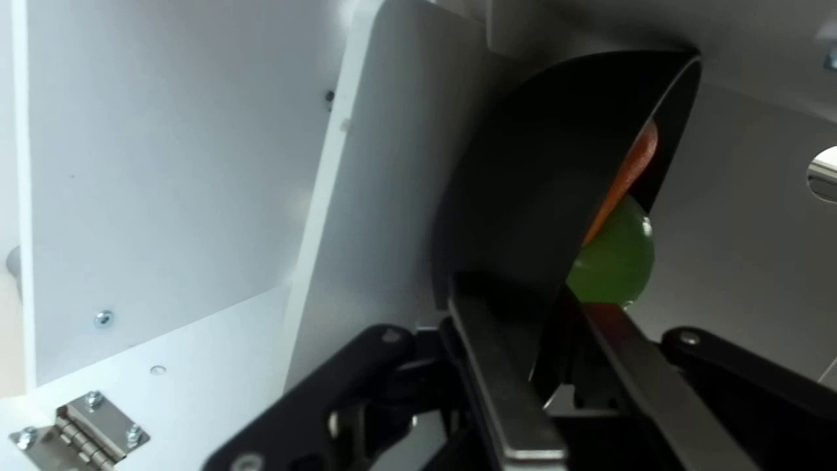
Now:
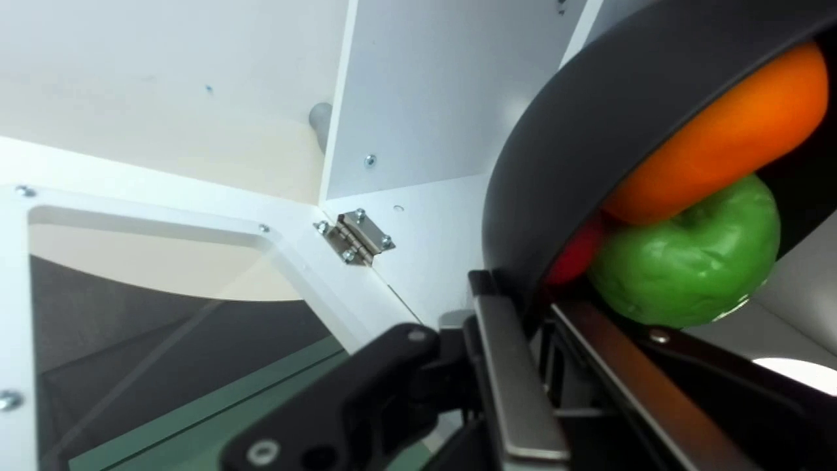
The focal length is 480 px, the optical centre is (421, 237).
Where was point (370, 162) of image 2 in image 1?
[104, 320]
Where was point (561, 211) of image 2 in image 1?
moved
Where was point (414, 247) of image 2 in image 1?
[185, 425]
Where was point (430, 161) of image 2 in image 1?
[200, 293]
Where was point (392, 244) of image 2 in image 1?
[145, 437]
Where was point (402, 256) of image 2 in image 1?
[163, 449]
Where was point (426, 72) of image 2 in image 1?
[169, 196]
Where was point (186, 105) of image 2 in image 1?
out of view
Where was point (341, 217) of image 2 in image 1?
[63, 410]
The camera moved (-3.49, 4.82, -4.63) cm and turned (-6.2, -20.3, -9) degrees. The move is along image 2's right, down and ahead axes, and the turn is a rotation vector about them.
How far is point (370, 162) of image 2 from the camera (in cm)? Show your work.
In image 1: (104, 320)
Lens distortion: small
Without the rotation = (104, 320) rotated by (6.2, 20.3, 9) degrees = (306, 228)
Parallax in y = 228 - 162 = 66 px
Pixels from centre = 228 - 237 = -9 px
Depth = (focal length * move down - pixels from centre * move ahead) / parallax = (480 * 4.82 - (-9) * (-4.63)) / 66 = (2313.6 - 41.67) / 66 = 2271.93 / 66 = 34.4 cm
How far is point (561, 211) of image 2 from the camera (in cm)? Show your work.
In image 1: it moved, so can't triangulate
Depth ~ 11.8 cm
